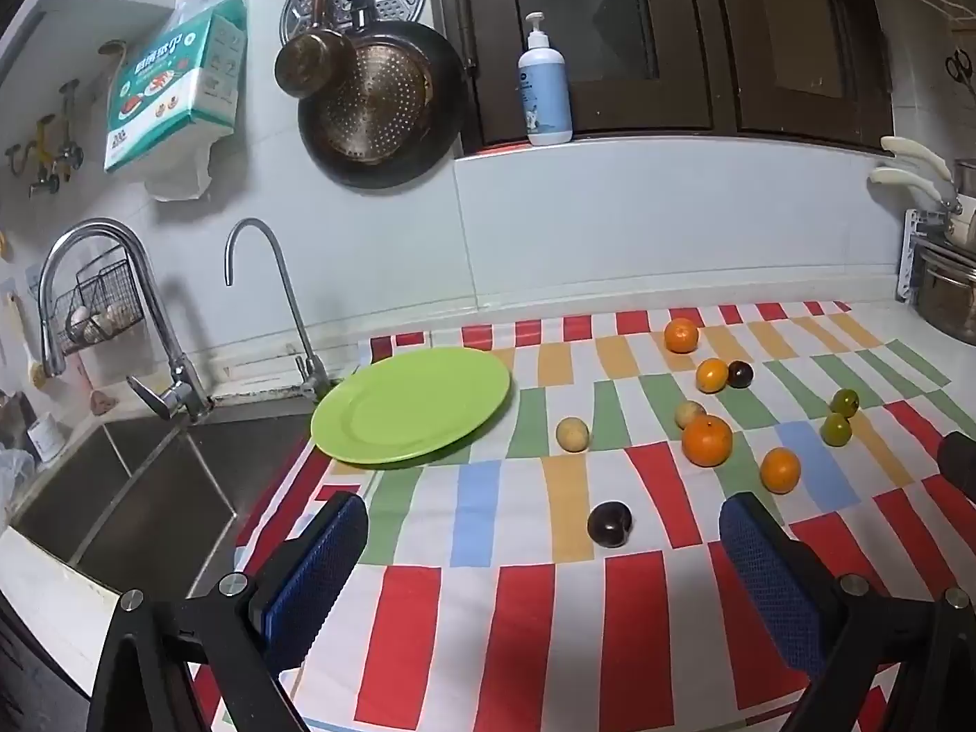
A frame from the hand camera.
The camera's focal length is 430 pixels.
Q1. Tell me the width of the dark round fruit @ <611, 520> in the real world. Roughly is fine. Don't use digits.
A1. Three centimetres

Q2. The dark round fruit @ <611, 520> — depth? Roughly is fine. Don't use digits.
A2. Twenty-five centimetres

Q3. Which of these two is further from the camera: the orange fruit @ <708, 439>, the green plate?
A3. The green plate

